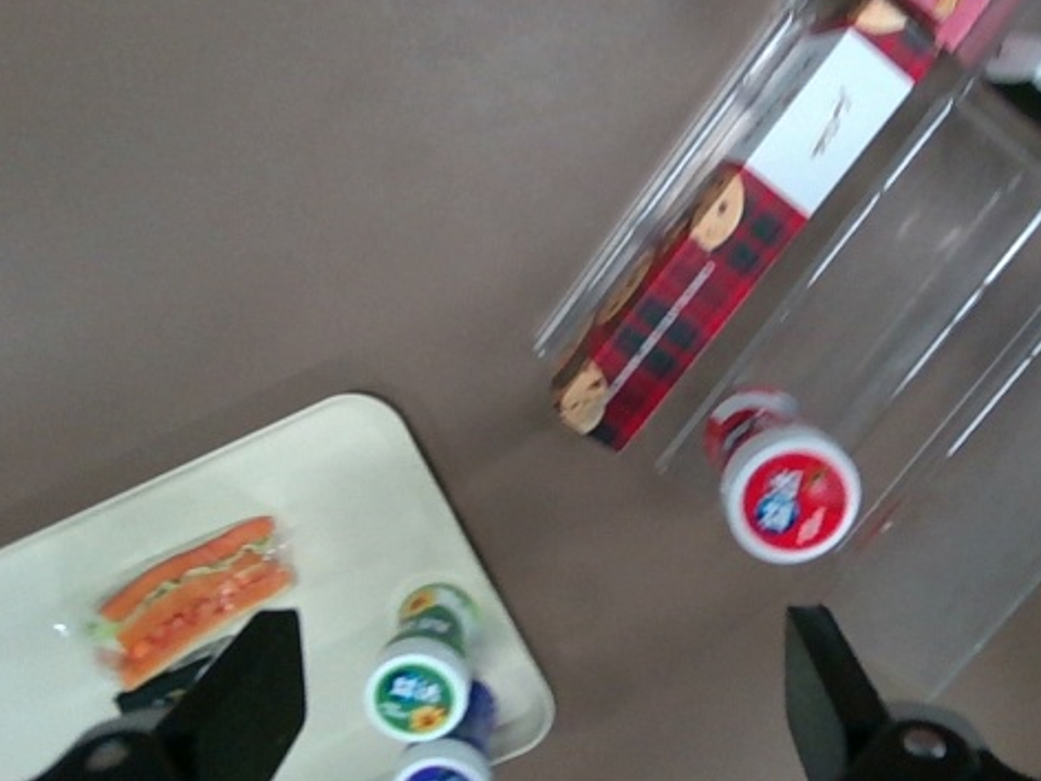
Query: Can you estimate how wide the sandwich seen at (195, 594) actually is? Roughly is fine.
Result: about 5 cm
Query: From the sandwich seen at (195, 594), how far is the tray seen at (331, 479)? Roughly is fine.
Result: about 10 cm
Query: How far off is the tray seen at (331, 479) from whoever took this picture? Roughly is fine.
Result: about 52 cm
